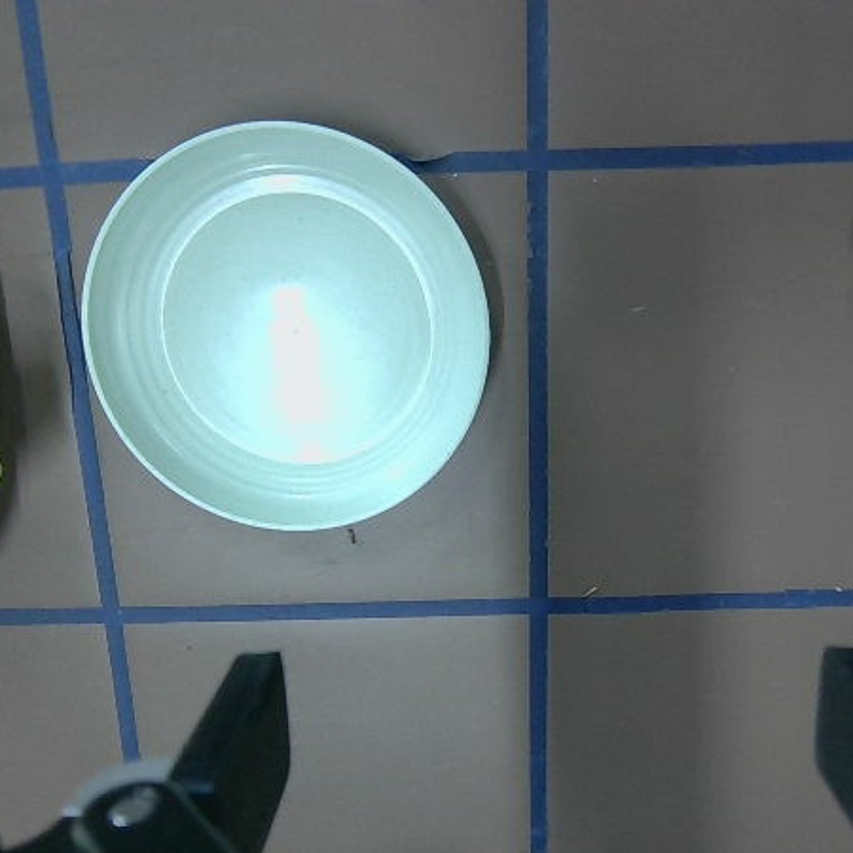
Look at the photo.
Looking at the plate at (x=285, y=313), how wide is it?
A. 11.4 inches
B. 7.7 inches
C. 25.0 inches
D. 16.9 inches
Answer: B
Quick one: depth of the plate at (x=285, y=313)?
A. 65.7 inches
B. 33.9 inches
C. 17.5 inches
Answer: C
